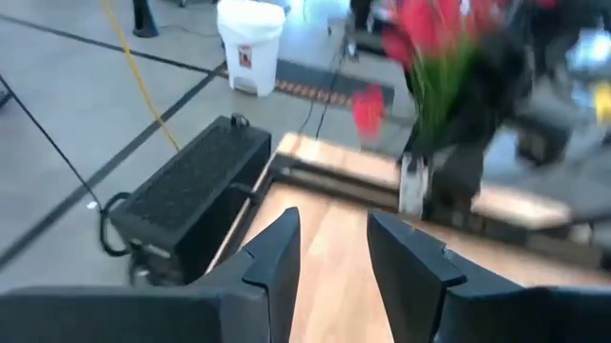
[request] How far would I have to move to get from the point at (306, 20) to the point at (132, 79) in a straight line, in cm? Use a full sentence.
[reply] The estimated distance from the point at (132, 79) to the point at (306, 20) is 200.1 centimetres.
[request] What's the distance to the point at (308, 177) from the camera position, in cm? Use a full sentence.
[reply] In camera coordinates, the point at (308, 177) has a depth of 69.9 centimetres.
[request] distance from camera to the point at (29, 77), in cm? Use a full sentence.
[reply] Relative to the camera, the point at (29, 77) sits at a depth of 234.9 centimetres.
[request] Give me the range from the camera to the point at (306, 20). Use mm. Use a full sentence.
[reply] Relative to the camera, the point at (306, 20) sits at a depth of 3511 millimetres.
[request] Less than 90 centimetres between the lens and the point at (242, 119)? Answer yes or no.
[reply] no
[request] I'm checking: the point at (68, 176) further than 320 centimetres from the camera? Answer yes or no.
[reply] no
